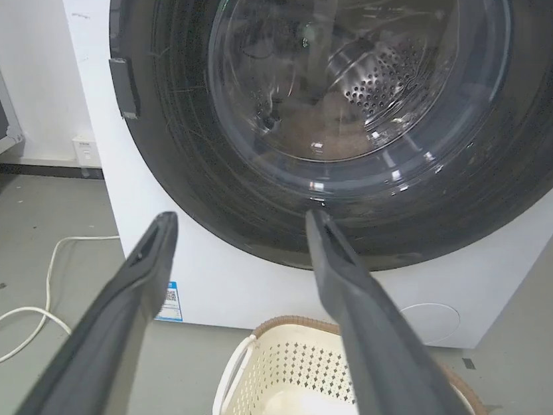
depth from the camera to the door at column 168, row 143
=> The camera is 36.5 cm from the door at column 168, row 143.
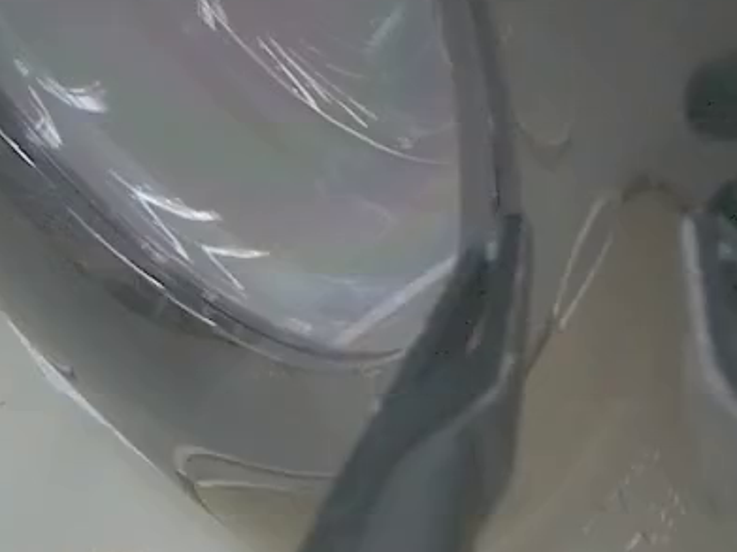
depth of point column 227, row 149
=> The camera is 35.1 cm from point column 227, row 149.
